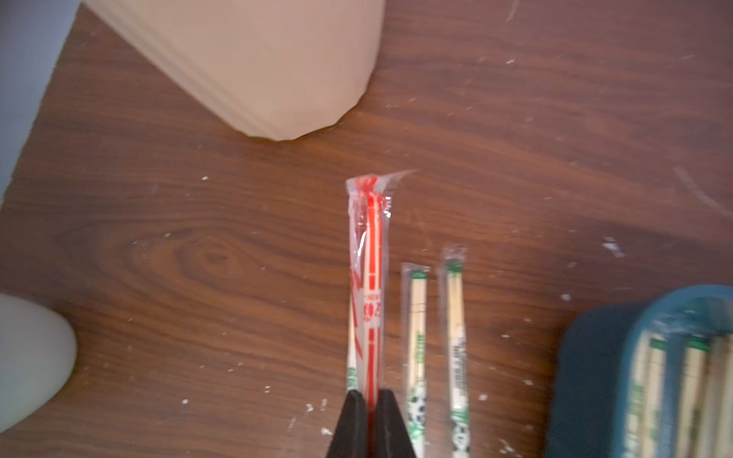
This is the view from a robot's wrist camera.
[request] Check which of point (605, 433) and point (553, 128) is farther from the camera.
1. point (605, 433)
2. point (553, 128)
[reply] 2. point (553, 128)
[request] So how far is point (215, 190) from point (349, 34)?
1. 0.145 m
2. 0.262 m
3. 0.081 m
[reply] 1. 0.145 m
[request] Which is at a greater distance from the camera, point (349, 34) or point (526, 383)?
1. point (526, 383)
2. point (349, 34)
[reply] 1. point (526, 383)
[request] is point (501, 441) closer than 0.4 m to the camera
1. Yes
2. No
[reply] 1. Yes
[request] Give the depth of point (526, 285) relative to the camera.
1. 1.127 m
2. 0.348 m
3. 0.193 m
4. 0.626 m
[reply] 3. 0.193 m
